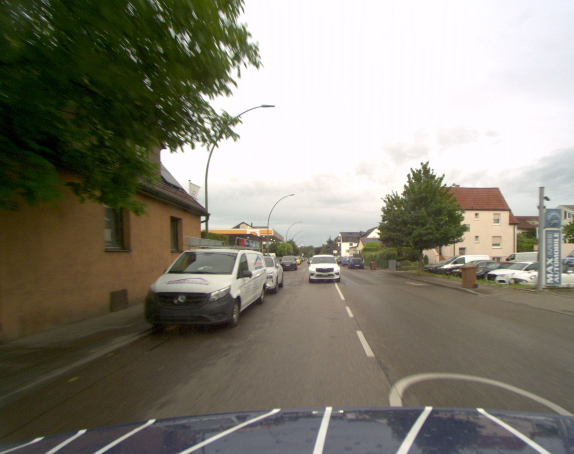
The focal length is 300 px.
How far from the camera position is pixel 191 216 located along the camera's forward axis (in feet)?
48.7

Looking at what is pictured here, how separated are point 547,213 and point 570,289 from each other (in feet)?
13.1

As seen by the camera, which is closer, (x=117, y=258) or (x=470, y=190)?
(x=117, y=258)

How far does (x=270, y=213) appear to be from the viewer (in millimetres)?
40649

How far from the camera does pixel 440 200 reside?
22064 mm

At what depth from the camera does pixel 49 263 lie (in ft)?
23.2

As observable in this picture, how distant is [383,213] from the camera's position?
84.7 feet

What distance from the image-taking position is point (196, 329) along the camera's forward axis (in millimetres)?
6184

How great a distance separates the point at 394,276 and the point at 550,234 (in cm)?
1207

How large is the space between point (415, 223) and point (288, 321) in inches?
861

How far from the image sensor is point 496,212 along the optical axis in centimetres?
3338

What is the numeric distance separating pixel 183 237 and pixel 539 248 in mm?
15400

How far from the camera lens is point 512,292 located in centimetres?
1116

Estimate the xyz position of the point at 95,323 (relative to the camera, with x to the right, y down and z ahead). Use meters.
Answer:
(-4.76, 2.48, 8.09)

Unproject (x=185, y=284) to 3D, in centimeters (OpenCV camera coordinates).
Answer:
(-214, 129, 674)

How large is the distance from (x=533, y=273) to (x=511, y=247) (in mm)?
24918

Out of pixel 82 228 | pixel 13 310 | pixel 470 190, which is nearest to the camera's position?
pixel 13 310

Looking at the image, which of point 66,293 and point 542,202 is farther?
point 542,202

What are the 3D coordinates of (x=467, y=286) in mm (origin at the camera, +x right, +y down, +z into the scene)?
(8478, 2729, 12465)

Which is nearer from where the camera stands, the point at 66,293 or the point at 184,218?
the point at 66,293

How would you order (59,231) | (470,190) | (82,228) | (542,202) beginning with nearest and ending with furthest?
1. (59,231)
2. (82,228)
3. (542,202)
4. (470,190)

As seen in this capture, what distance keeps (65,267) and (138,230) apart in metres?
3.13

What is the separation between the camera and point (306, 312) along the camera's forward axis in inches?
346
